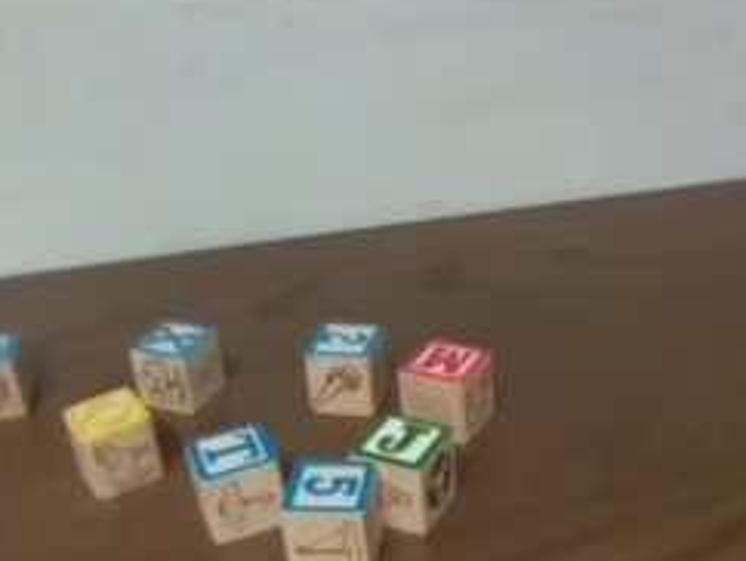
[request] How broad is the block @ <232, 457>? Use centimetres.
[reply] ~3.0 cm
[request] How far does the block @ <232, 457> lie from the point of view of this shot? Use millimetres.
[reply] ~371 mm
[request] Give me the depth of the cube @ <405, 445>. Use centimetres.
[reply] ~36.8 cm
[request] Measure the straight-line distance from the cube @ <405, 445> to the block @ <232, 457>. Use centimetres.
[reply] ~6.4 cm
